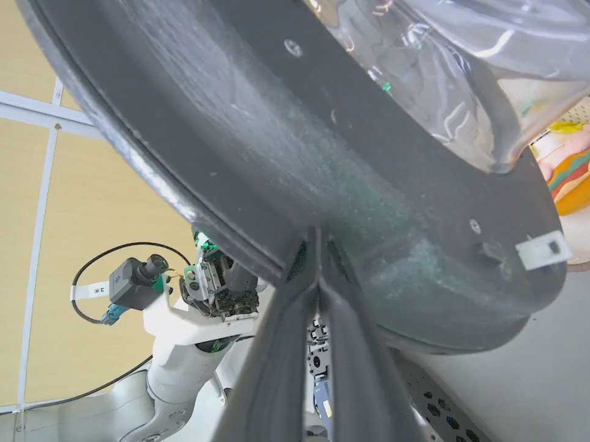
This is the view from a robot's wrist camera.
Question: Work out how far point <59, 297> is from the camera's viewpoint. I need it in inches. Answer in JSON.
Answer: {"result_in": 42.2}

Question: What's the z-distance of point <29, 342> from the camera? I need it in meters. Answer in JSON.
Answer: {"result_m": 1.025}

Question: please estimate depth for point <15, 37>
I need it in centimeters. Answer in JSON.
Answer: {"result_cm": 85.2}

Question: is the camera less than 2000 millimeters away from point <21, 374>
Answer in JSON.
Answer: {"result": true}

